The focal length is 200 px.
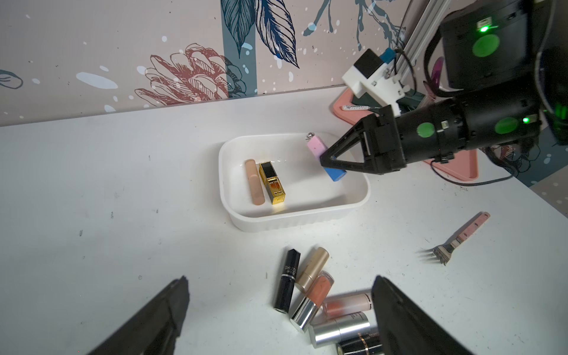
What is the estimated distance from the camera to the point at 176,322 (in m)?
0.085

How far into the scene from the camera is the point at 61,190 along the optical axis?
12.69 inches

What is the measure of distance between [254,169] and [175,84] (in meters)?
0.317

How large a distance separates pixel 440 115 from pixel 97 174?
503 millimetres

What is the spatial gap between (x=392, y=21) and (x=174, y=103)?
0.718 metres

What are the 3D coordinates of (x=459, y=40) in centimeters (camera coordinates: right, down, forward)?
(14.2, -9.9, 15.7)

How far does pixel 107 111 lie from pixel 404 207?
2.273 ft

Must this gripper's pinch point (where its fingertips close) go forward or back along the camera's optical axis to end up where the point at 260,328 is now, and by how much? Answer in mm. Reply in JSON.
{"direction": "forward", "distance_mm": 157}

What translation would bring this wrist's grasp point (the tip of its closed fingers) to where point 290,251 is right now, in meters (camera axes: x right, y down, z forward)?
(0.014, 0.060, 0.207)

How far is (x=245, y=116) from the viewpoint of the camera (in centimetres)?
50.0

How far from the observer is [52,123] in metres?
0.404

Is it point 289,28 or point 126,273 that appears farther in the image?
point 289,28

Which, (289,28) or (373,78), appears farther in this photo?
(289,28)

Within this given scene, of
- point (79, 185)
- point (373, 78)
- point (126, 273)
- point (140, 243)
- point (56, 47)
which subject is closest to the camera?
point (373, 78)

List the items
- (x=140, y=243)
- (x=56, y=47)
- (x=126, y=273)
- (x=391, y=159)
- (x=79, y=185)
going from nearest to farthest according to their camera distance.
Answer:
(x=391, y=159) → (x=126, y=273) → (x=140, y=243) → (x=79, y=185) → (x=56, y=47)

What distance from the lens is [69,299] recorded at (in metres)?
0.243

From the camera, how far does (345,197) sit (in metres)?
0.389

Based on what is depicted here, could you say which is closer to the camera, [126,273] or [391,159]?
[391,159]

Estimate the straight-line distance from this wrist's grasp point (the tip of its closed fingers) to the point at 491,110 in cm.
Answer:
21.6

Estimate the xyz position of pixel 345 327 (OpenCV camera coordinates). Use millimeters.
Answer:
(83, 184, 254)

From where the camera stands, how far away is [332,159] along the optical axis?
26.3cm

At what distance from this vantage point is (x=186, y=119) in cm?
46.5

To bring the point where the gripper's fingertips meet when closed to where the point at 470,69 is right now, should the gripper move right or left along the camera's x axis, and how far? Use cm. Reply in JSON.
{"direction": "right", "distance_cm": 15.4}

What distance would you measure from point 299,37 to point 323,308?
603mm

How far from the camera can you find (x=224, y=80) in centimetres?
54.5

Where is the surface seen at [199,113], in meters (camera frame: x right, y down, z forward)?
(-0.196, -0.136, 0.483)

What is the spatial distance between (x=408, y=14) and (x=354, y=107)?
1.270 feet
